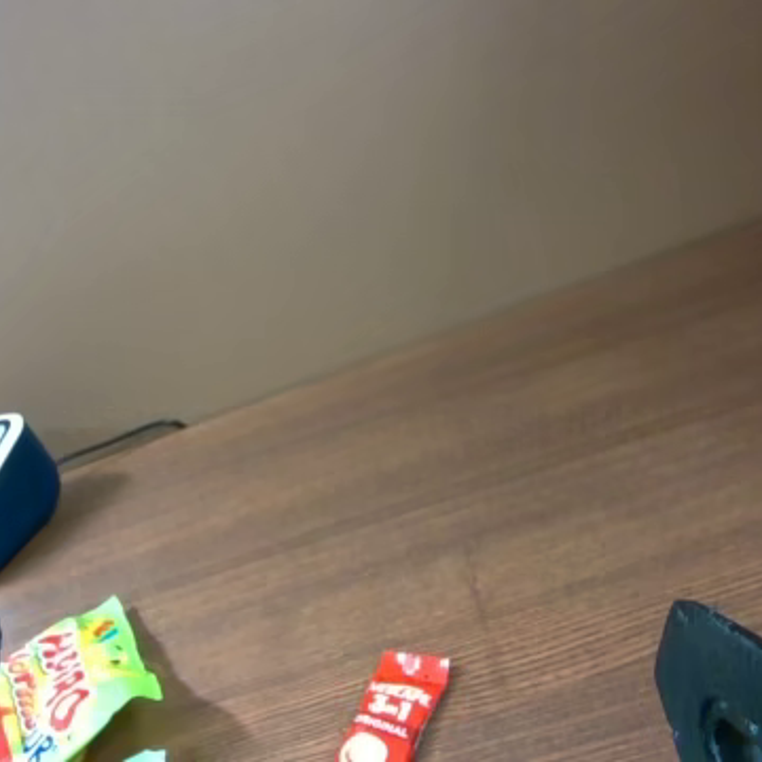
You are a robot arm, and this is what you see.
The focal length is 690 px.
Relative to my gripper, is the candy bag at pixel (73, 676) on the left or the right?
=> Left
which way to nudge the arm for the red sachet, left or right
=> Right
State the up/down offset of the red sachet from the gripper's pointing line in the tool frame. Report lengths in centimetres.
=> Down 18.1 cm
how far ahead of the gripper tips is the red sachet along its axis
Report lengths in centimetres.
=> 14.9 cm
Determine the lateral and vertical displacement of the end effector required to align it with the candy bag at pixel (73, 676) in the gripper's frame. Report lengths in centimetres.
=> Left 12.9 cm; down 20.6 cm
